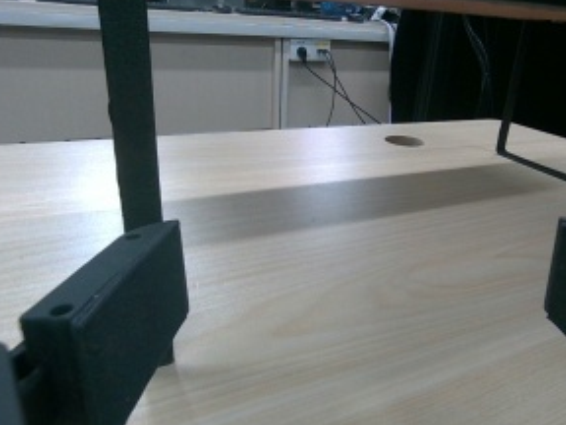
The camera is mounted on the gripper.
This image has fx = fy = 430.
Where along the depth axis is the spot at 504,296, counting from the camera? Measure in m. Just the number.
0.277

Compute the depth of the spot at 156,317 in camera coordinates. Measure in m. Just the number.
0.085

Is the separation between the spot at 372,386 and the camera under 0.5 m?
yes

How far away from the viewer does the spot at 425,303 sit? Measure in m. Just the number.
0.267

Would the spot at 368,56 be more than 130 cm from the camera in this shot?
yes

